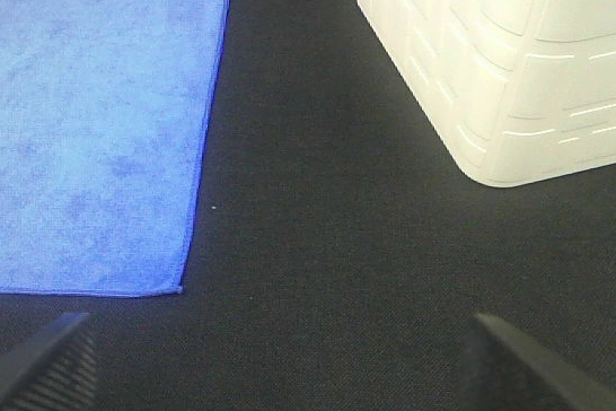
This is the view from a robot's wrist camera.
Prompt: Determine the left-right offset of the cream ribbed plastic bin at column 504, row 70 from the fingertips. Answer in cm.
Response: About 13.5 centimeters right, I think.

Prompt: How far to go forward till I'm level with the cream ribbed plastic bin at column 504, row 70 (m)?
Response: That'd be 0.231 meters.

